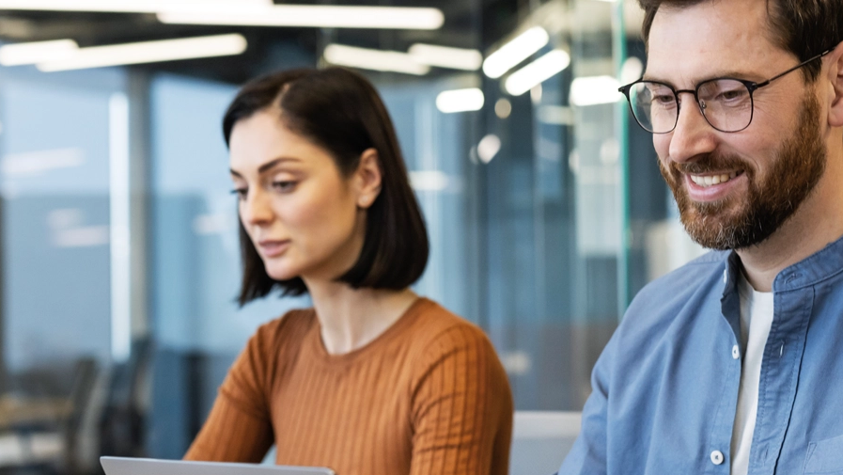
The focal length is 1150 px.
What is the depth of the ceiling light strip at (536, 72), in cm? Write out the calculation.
Edges: (505, 91), (568, 53)
Actual size ≈ 24.5 cm
Size in pixels = sqrt((568 - 505)^2 + (91 - 53)^2) = 74 px
Depth = focal length * actual size / size in pixels = 1150 * 24.5 / 74 = 380.7 cm
